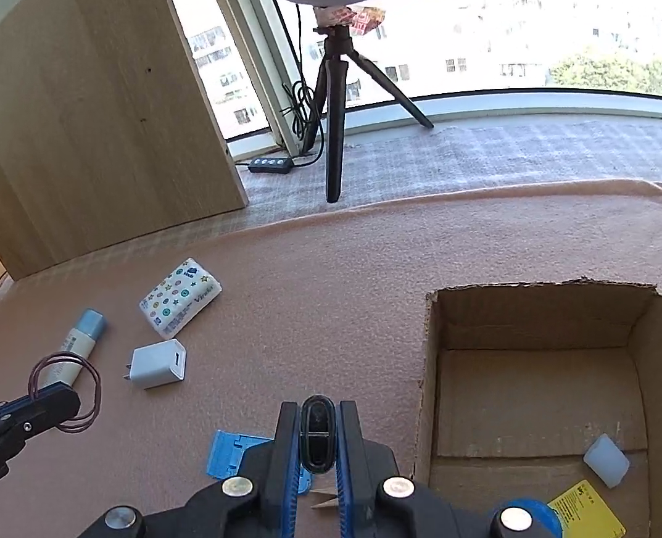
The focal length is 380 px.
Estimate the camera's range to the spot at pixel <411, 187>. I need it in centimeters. 40.6 centimeters.
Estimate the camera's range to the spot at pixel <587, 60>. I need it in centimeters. 42.6 centimeters.
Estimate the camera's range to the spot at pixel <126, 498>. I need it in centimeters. 23.5 centimeters.
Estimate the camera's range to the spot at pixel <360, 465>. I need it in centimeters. 8.1 centimeters.
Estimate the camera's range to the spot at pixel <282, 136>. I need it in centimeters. 50.8 centimeters.
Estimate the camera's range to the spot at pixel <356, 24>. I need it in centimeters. 35.1 centimeters.
